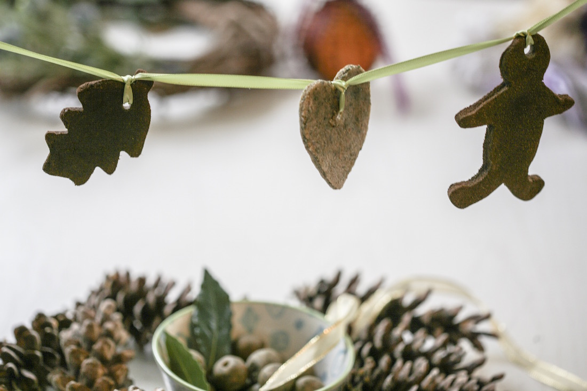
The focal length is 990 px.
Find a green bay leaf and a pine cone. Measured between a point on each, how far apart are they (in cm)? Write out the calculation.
Green bay leaf: at (211, 320), depth: about 54.3 cm
Pine cone: at (140, 302), depth: about 58.4 cm
Offset in the image plane: about 4.6 cm
Depth offset = 58.4 - 54.3 = 4.1 cm
Straight-line distance = sqrt(offset in the image plane^2 + depth offset^2) = sqrt(4.6^2 + 4.1^2) = 6.2 cm
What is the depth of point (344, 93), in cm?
44.2
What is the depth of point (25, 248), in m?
0.784
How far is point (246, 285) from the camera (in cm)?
75.5
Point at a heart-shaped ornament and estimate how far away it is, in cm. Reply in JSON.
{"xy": [334, 125], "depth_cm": 44.1}
